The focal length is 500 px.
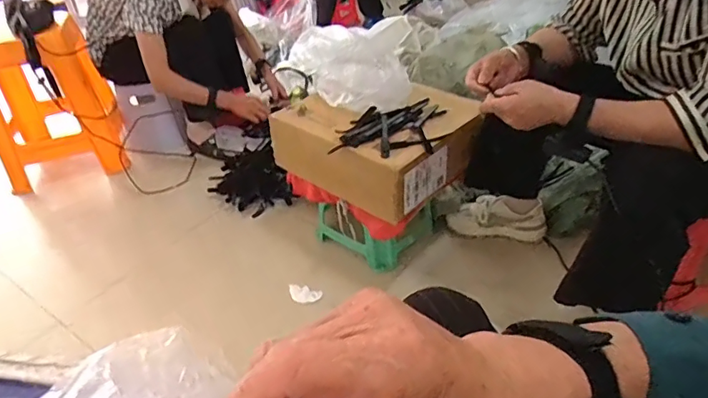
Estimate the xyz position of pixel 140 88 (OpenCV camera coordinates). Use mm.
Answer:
(-778, -403, 1819)

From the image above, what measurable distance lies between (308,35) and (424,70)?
89.5 cm

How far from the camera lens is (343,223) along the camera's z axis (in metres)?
1.245

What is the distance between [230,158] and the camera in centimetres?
158.0

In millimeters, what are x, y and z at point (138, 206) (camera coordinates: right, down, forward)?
(-674, 22, 1561)

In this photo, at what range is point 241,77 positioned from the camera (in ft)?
6.050

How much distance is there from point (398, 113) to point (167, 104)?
1.030 meters

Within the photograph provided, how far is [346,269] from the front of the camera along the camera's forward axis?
1254 mm

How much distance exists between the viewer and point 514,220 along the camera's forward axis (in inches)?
48.58

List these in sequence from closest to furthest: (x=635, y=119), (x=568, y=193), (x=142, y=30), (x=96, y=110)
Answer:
(x=635, y=119)
(x=568, y=193)
(x=142, y=30)
(x=96, y=110)

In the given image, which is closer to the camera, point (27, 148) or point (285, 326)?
point (285, 326)

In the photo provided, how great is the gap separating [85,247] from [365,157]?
0.943m

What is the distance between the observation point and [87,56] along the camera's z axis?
1718 millimetres

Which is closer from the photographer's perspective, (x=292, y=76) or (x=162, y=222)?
(x=162, y=222)

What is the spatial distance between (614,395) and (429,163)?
838mm

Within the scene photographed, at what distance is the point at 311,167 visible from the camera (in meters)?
1.141

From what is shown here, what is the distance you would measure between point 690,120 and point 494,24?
62.47 inches

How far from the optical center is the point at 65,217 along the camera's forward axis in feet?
5.792

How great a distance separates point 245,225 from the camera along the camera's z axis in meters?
1.478

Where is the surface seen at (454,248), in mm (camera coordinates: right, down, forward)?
(261, 128, 1292)

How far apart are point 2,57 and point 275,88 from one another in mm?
893

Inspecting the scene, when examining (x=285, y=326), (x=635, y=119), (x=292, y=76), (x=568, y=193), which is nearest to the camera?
(x=635, y=119)
